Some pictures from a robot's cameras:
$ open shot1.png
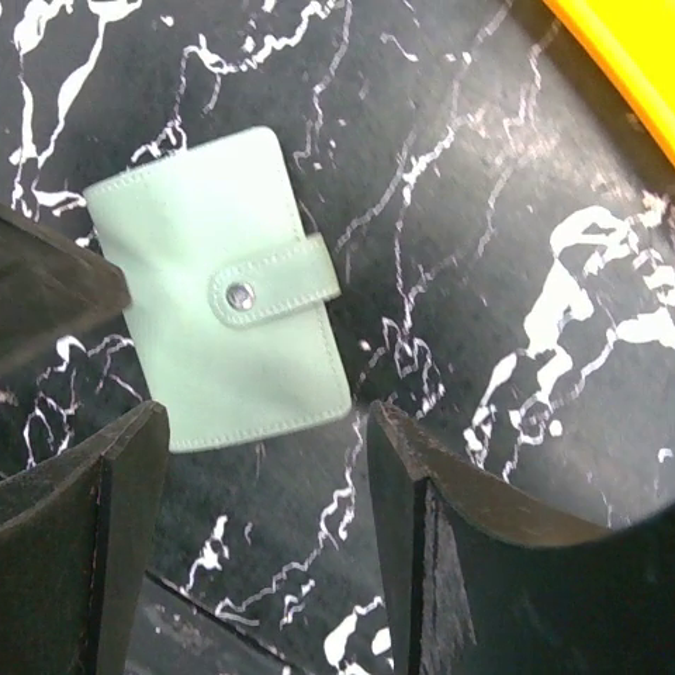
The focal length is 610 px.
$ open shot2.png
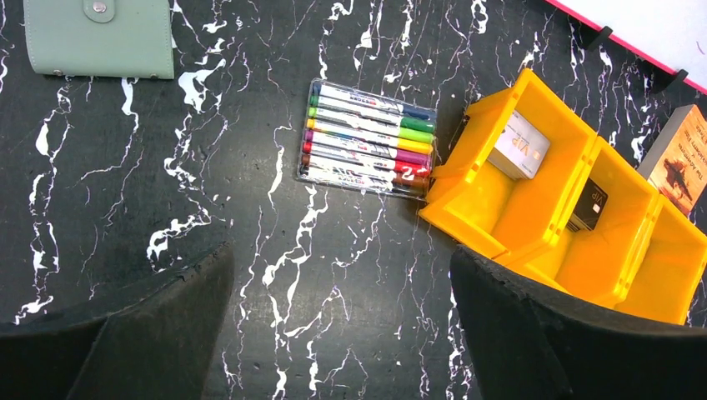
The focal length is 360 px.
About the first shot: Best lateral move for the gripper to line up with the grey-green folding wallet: left.
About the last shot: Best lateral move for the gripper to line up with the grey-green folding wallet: left.
